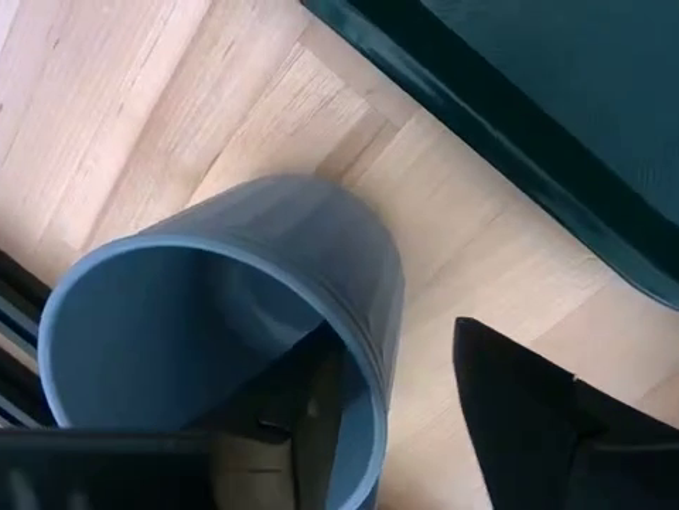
### Say whether the spot at pixel (590, 55) sits closer to the lens than the spot at pixel (283, 374) does.
No

### Give the depth of the spot at pixel (549, 142) relative to the camera. A rough figure will do.
Somewhere near 16 centimeters.

### From the camera, how far is the spot at pixel (420, 478)? A rough figure will do.
It's 22 centimeters away.

### Tell me if the spot at pixel (379, 180) is nearer to the camera than 32 centimeters.
Yes

### What's the range from the camera to the spot at pixel (292, 254)? A rough figure will do.
Estimated at 11 centimeters.

